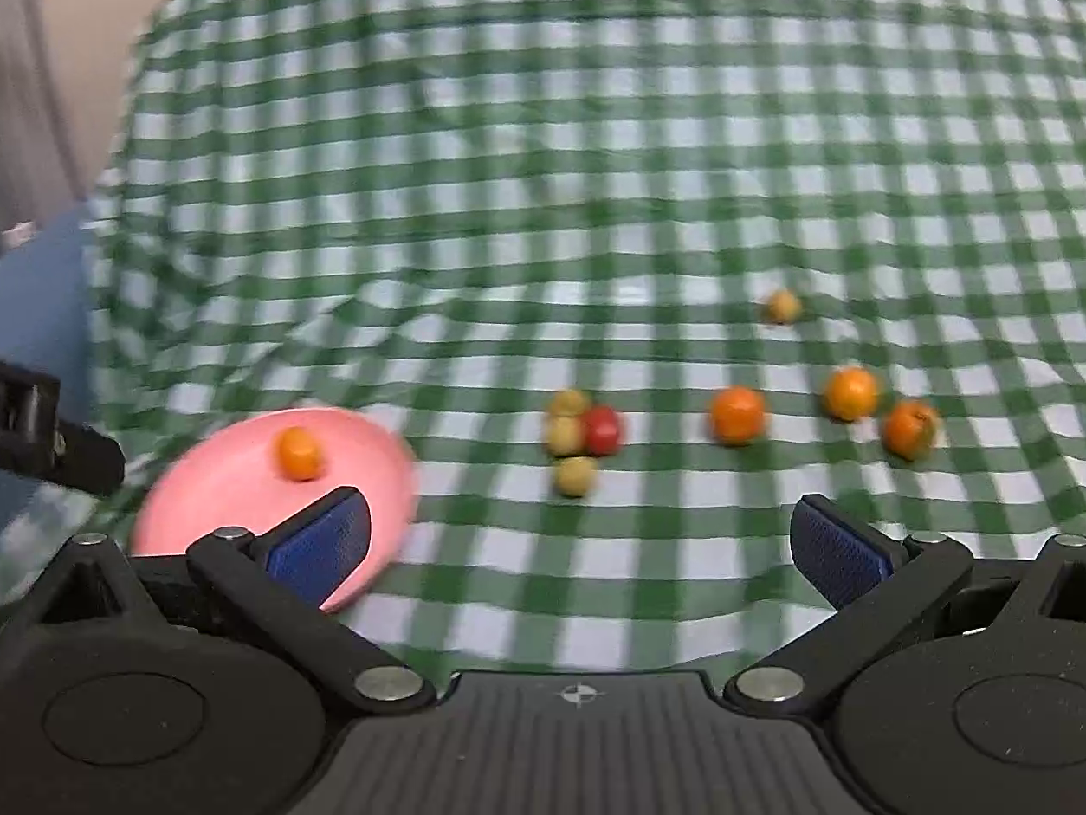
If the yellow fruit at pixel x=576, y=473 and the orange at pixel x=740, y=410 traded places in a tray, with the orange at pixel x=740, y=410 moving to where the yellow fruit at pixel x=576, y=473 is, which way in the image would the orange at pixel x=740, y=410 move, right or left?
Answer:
Left
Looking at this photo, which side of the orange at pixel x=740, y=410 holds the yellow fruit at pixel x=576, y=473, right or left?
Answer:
Left
